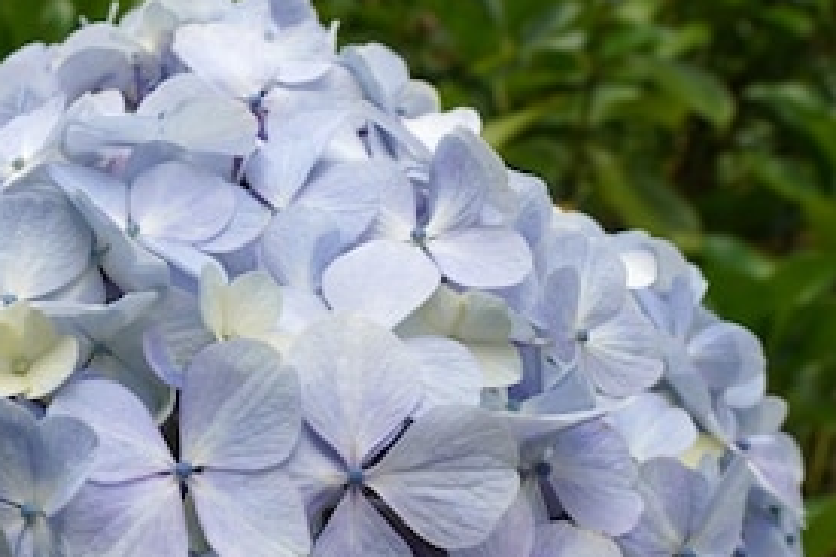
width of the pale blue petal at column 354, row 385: 1.7cm.
